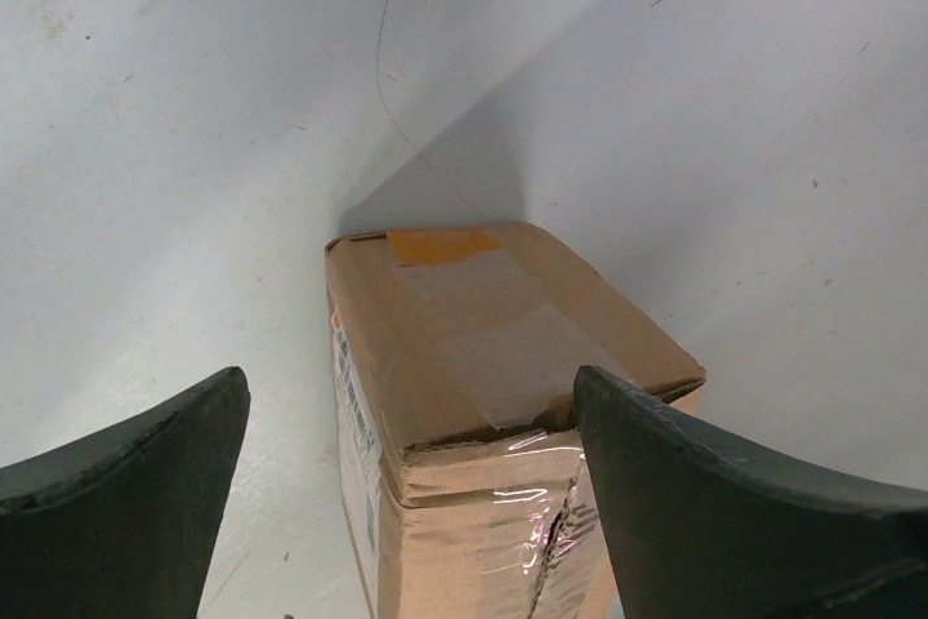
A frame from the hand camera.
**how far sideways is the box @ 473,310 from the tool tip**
Just about 0.021 m to the right.

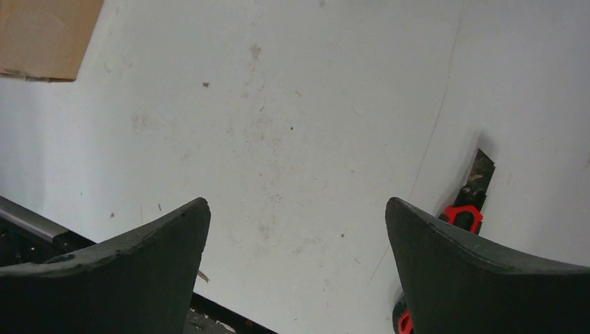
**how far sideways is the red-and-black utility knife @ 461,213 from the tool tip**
Just about 0.132 m to the right.

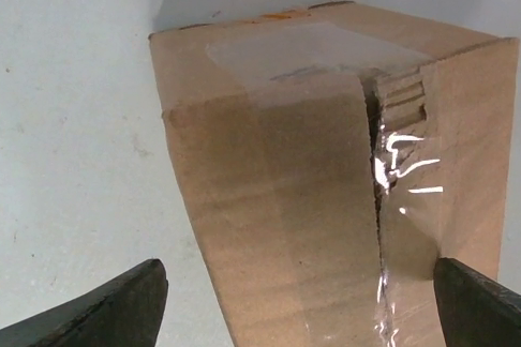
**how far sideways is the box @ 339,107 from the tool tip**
Just about 0.010 m to the right.

